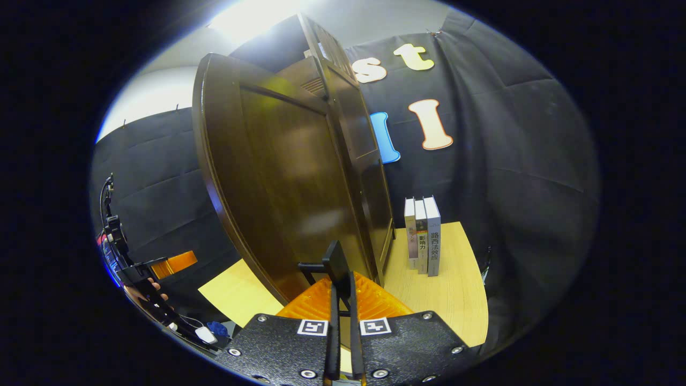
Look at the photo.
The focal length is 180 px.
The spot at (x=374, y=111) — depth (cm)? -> Its depth is about 80.6 centimeters.
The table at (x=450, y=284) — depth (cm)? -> Its depth is about 36.4 centimeters.
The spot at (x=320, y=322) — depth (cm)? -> Its depth is about 6.0 centimeters.
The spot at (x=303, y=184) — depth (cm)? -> Its depth is about 18.1 centimeters.
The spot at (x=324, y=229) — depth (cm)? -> Its depth is about 20.8 centimeters.
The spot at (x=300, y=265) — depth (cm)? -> Its depth is about 12.0 centimeters.
